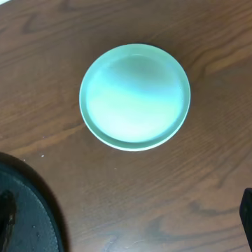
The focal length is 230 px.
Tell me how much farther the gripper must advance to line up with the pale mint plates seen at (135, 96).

31.2 centimetres

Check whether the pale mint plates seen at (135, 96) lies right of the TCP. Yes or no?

yes

